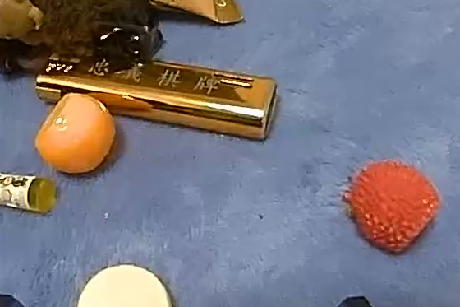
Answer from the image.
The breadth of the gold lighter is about 19 mm.
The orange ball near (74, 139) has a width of 22 mm.
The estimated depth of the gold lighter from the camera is 151 mm.
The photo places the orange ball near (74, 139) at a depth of 144 mm.
